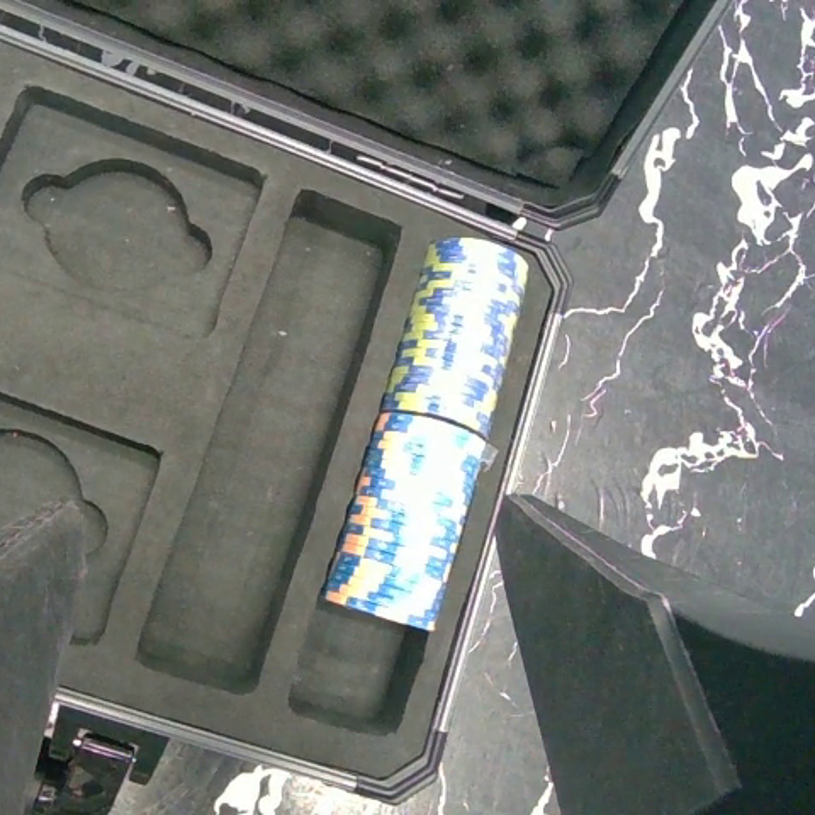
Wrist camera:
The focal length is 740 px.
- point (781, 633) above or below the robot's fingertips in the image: Below.
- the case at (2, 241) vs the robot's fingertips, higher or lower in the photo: Higher.
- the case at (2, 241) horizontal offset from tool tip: Left: 101 millimetres.
